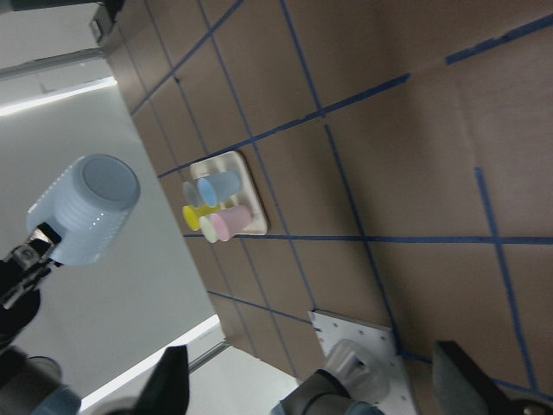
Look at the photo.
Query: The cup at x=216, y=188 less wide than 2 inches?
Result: No
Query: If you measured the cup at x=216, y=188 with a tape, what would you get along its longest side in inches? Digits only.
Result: 4.0
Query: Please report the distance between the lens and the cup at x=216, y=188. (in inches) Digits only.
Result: 37.5
